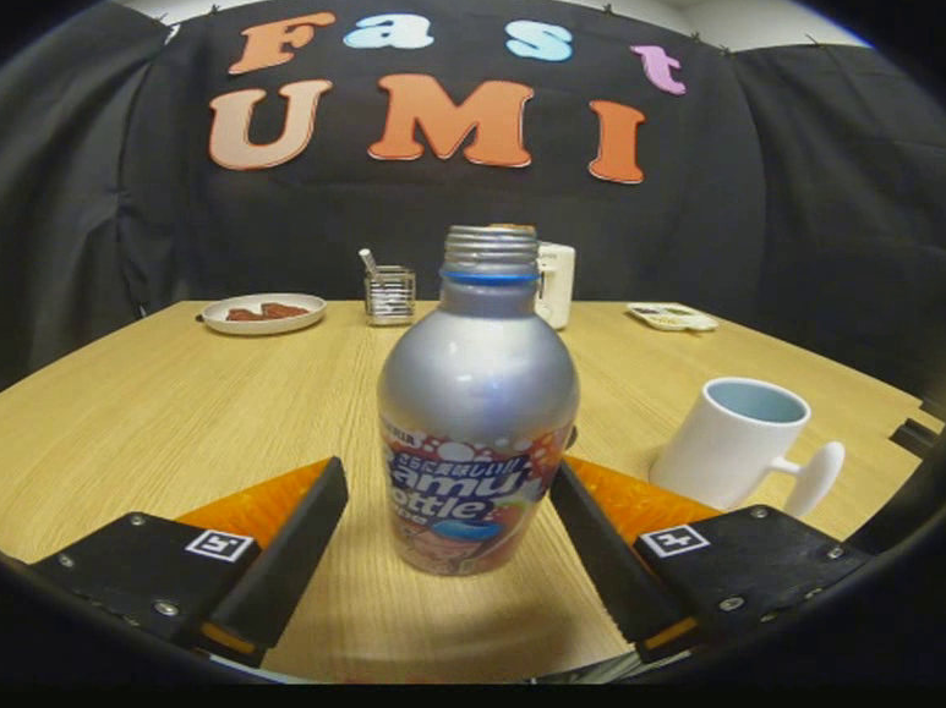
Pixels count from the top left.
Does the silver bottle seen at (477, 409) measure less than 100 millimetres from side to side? Yes
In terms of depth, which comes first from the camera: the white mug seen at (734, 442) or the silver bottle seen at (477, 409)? The silver bottle is closest.
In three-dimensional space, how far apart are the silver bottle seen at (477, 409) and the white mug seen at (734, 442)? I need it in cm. approx 13.4 centimetres
